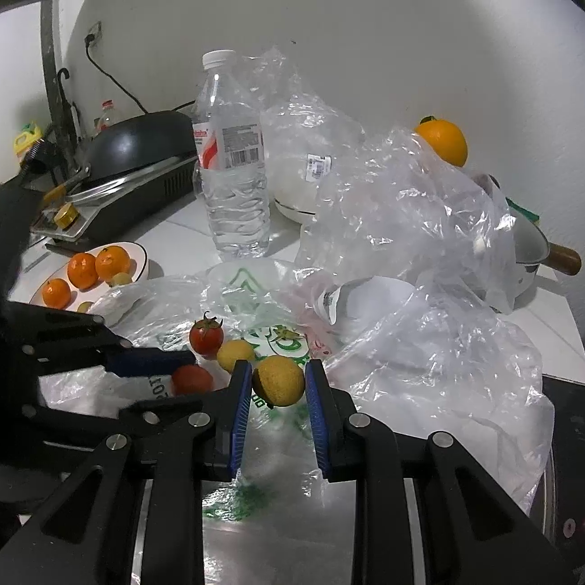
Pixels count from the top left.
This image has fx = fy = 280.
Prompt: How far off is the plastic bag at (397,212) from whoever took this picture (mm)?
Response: around 147 mm

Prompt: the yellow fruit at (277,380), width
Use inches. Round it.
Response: around 1 in

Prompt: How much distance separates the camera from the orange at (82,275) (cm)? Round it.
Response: around 27 cm

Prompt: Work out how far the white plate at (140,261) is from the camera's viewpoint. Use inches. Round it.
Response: around 11 in

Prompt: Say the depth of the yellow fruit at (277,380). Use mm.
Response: around 117 mm

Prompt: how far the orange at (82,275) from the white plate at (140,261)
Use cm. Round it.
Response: around 8 cm

